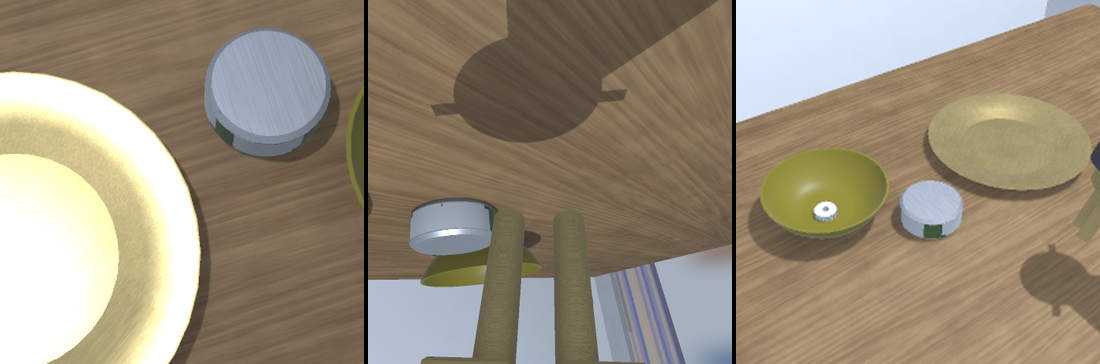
Checking: how far is the bowl near (468, 273) from my camera right now? (Unit: centimetres) 47.5 cm
Along the viewing direction, how far away is the can near (452, 226)? (Unit: centimetres) 25.6 cm
What's the distance to pixel (445, 281) from the camera position? (Unit: centimetres) 44.8 cm
